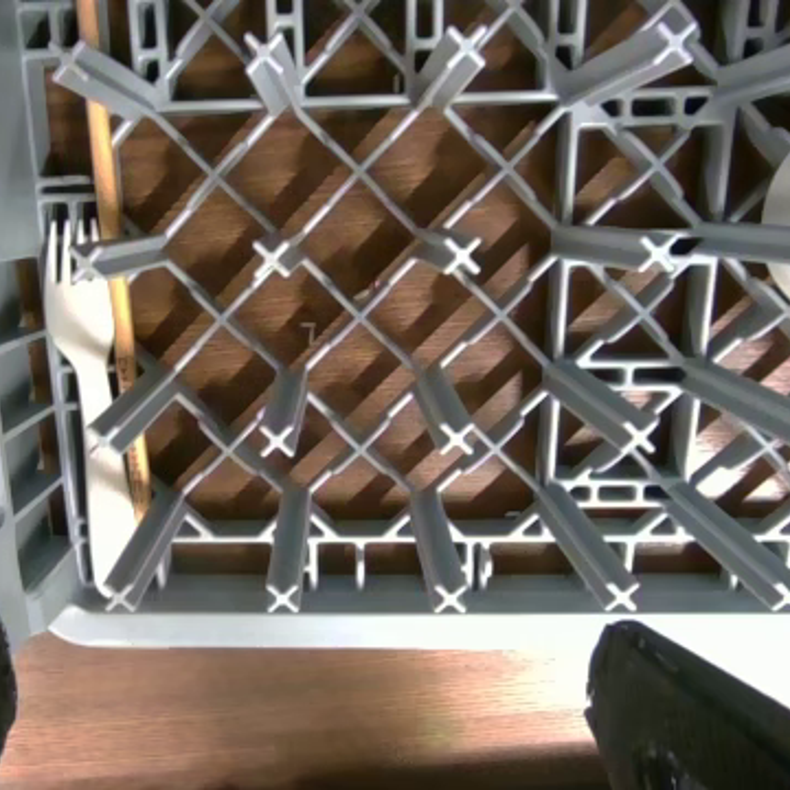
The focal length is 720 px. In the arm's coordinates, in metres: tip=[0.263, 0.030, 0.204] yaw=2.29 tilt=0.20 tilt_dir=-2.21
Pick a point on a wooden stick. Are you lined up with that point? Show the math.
Wooden stick: pixel (130, 365)
Where the gripper would land: (327, 359)
Error right in the picture ≈ -0.078 m
Error up in the picture ≈ 0.000 m
Picture right, in the arm's axes = (cos(yaw), sin(yaw)) = (cos(2.29), sin(2.29)) = (-0.659, 0.752)
Picture up, in the arm's axes = (-sin(yaw), cos(yaw)) = (-0.752, -0.659)
Move = error right × picture right + error up × picture up = -0.078 × (-0.659, 0.752) + 0.000 × (-0.752, -0.659) = (0.051, -0.059) m
Target = tip + move = (0.263, 0.030) + (0.051, -0.059) = (0.314, -0.029) m
Distance to move = √(0.051² + (-0.059)²) = 0.078 m
Lined up (within 0.02 m)? 0.078 ≥ 0.02, so no
